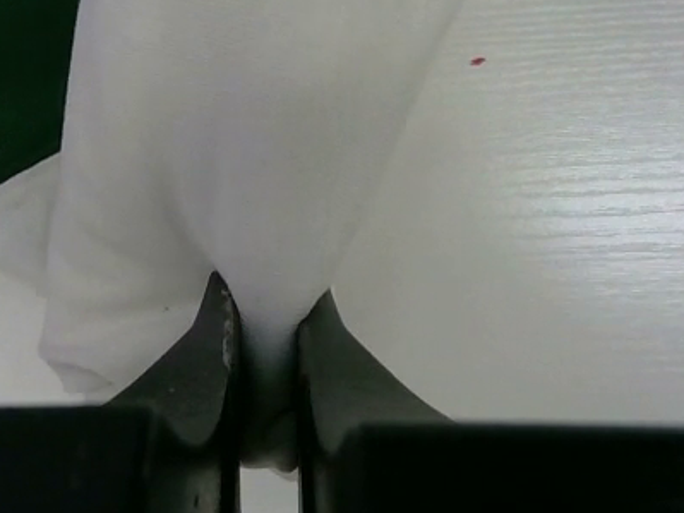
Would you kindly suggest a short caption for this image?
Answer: White fabric held in a gripper
From this vantage point, how far off is the point at (84, 331)? Round it.
Answer: 20 cm
Looking at this photo, is the point at (270, 47) farther from the camera than the point at (585, 323)? Reply YES or NO.
Answer: NO
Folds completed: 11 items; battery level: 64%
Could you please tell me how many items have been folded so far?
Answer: 11 items
Taking 3 cm as the threshold, is the point at (158, 392) beyond it from the camera? Reply YES or NO.
Answer: YES
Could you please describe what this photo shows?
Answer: A piece of white fabric is pinched between the dark jaws of a gripper, above a pale surface with a fine grain pattern. A small red mark is on the surface at the upper right, and there is a dark green area in the upper left corner.
Is the point at (172, 151) more in the foreground than the point at (424, 31)? Reply YES or NO.
Answer: YES
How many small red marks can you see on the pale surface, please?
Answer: There is one small red mark.
